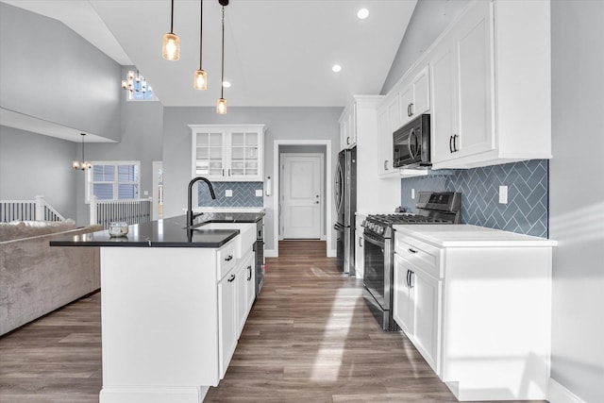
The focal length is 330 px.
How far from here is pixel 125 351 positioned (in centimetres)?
182

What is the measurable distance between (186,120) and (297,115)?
2055 mm

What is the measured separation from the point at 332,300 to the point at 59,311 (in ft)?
8.86

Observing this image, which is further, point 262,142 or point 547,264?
point 262,142

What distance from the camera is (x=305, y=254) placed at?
20.8 feet

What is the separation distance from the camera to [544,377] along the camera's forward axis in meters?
1.87

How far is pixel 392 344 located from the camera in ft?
8.36

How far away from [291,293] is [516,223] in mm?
2433

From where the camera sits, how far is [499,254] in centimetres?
187

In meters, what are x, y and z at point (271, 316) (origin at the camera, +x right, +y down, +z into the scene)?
(-0.29, 1.07, 3.11)

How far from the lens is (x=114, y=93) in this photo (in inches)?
358

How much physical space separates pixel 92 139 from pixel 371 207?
26.4 ft

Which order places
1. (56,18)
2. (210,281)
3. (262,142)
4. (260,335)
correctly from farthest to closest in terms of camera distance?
(56,18) > (262,142) > (260,335) > (210,281)

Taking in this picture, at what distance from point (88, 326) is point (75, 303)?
763 millimetres

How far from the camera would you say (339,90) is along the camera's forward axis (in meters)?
5.60

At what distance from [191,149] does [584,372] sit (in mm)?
5953

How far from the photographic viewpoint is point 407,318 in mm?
2422

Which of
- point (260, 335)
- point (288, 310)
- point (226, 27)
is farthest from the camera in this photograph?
point (226, 27)

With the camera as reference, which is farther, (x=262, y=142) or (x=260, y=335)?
(x=262, y=142)

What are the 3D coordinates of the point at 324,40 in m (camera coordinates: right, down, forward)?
(0.30, -2.21, 4.57)

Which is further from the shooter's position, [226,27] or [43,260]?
[226,27]

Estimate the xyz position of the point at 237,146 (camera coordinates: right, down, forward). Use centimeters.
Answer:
(-113, -96, 584)

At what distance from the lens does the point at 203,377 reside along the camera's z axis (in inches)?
71.4
